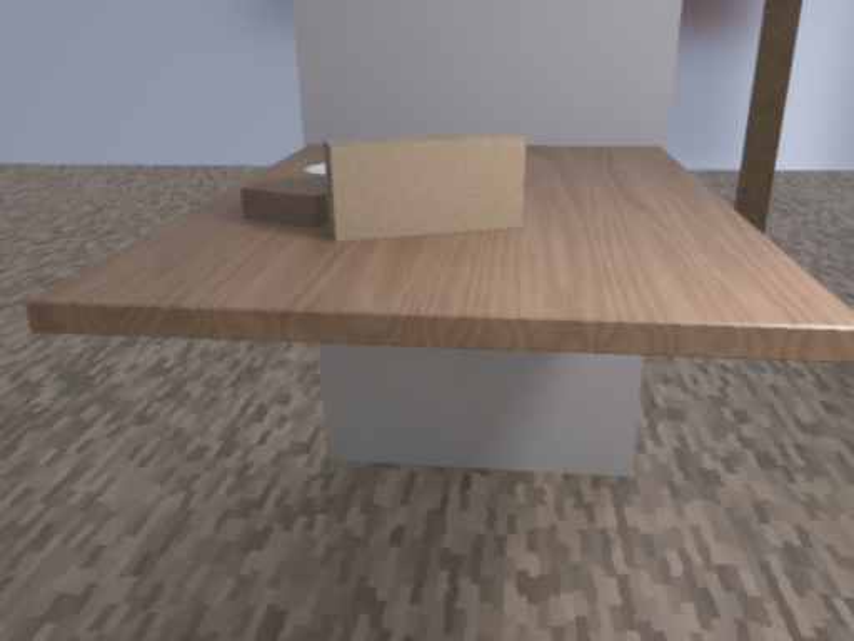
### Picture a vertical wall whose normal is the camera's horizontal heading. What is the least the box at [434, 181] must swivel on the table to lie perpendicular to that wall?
Approximately 76 deg

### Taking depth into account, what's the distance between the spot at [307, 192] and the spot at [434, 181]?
Approximately 15.6 cm

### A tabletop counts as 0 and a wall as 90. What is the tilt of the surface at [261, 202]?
Approximately 90 deg

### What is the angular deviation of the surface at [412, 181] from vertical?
Approximately 0 deg

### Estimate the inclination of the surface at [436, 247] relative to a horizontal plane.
Approximately 0 deg

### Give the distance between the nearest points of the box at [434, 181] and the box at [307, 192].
Approximately 1.3 cm

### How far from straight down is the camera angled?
Approximately 68 deg

